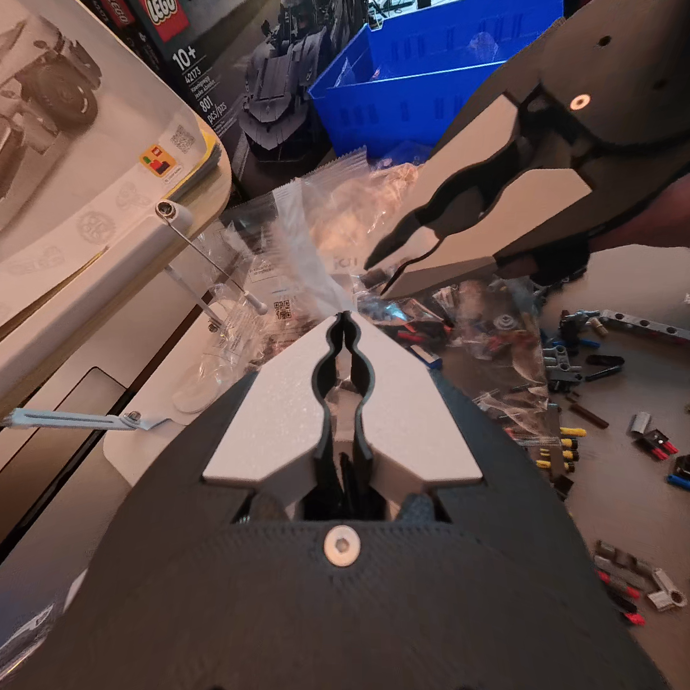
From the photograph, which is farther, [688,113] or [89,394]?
[89,394]

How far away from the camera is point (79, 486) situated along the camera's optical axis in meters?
0.317

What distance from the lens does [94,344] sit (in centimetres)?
43.7

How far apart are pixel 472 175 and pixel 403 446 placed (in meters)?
0.143

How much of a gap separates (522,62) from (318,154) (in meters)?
0.445

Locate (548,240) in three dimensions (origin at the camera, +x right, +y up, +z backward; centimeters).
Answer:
(8.5, 4.4, -12.1)

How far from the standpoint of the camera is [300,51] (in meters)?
0.412

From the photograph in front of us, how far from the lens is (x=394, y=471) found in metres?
0.066

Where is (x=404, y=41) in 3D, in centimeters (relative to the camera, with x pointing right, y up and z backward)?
(9.7, 49.9, -47.7)

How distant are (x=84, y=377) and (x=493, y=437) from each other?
52.3 cm

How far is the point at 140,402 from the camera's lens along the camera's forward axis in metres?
0.347

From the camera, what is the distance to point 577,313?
24.5 cm

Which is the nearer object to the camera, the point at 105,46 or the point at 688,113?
the point at 688,113

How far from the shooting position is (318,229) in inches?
14.02

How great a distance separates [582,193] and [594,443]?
0.184 metres

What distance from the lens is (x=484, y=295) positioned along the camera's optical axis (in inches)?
10.56

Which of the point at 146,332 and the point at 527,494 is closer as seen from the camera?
the point at 527,494

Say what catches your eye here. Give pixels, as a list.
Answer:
- clear plastic parts bag [321,239]
